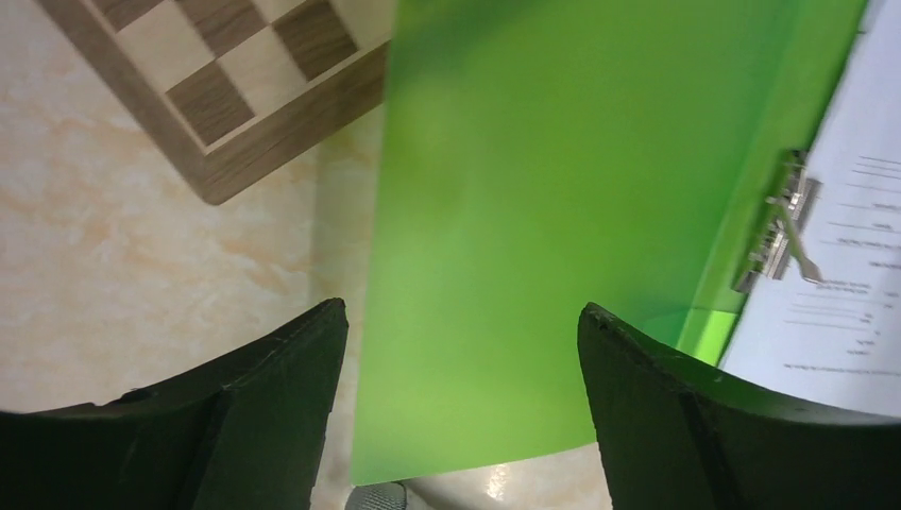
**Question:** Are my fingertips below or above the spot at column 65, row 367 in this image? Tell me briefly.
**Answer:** In the image, the fingertips are above the spot at column 65, row 367.

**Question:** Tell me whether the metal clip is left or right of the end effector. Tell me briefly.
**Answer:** That's right.

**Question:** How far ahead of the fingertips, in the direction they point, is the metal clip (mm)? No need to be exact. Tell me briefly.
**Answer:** 136 millimeters or so.

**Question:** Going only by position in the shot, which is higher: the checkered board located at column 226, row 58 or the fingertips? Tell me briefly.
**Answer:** In the shot, the checkered board located at column 226, row 58 appears higher than the fingertips.

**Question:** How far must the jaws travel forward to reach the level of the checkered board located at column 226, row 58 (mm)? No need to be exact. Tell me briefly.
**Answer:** It's 129 millimeters.

